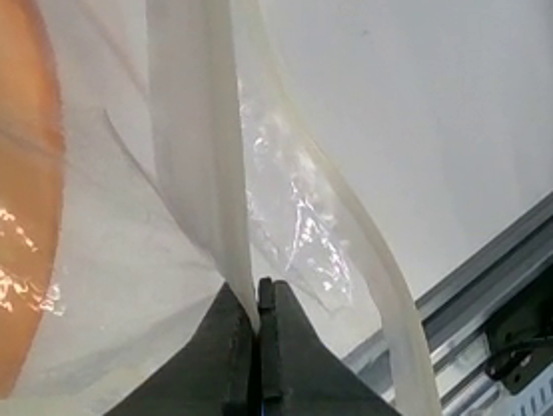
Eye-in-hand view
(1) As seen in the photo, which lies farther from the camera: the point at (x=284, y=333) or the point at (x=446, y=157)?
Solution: I think the point at (x=446, y=157).
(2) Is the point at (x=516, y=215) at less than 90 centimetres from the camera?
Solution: yes
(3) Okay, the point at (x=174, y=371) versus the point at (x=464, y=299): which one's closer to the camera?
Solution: The point at (x=174, y=371), I think.
